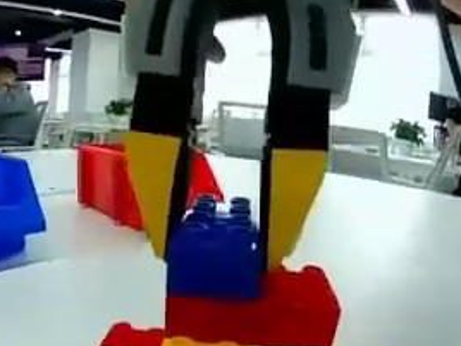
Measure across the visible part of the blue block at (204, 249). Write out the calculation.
Physical span ≈ 3.0 cm
Opposite edges: (169, 249), (258, 249)
Span in the image = 258 - 169 = 89 px
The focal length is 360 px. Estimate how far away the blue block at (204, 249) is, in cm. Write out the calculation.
Distance = focal length * physical span / span in the image = 360 * 3.0 / 89 = 12.1 cm
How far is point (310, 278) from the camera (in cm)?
13.2
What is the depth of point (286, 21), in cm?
11.7
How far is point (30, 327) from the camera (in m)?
0.19
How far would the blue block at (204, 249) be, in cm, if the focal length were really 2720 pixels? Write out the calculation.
Distance = focal length * physical span / span in the image = 2720 * 3.0 / 89 = 91.7 cm
